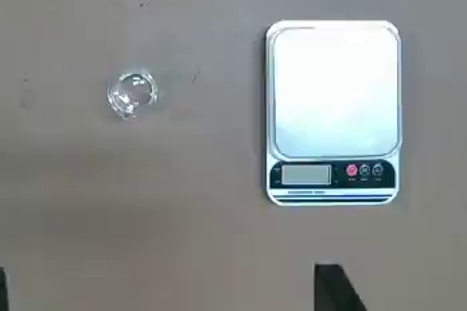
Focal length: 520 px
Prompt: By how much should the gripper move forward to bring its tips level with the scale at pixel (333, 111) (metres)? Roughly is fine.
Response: 0.41 m

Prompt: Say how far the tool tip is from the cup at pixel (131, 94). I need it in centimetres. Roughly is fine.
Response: 44 cm

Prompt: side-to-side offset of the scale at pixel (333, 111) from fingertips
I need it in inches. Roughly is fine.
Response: right: 6 in

